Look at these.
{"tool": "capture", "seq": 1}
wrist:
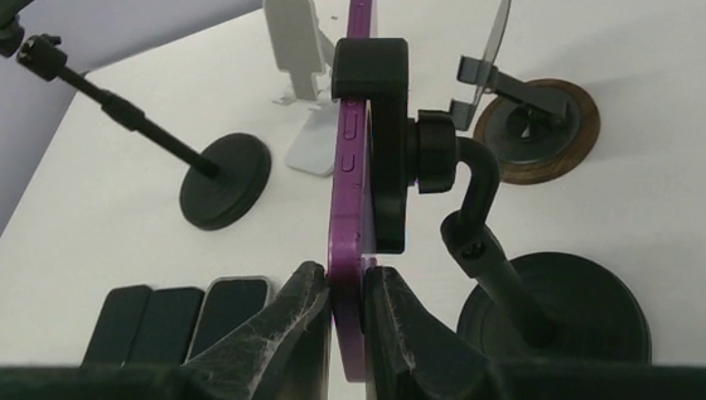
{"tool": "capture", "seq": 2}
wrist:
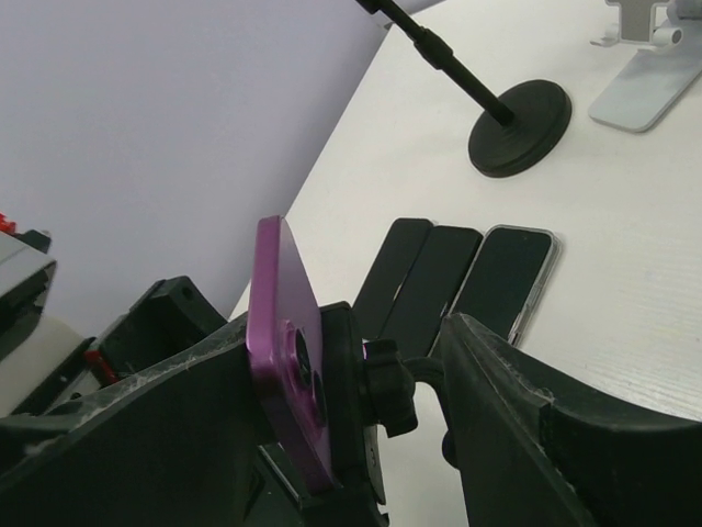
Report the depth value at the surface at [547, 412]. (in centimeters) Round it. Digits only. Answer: 7
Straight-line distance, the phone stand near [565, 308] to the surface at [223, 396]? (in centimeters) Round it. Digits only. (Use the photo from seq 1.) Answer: 32
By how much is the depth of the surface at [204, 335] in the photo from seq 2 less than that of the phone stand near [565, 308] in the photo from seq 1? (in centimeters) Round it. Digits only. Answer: 9
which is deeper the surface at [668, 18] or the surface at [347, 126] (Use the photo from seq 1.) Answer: surface at [668, 18]
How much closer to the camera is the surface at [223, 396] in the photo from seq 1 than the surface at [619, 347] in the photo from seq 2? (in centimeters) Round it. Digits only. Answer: 27
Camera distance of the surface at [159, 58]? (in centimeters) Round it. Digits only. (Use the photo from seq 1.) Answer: 81
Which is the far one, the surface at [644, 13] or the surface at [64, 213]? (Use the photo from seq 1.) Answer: surface at [64, 213]
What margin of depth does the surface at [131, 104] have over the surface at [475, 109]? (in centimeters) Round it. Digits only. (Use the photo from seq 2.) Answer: 19
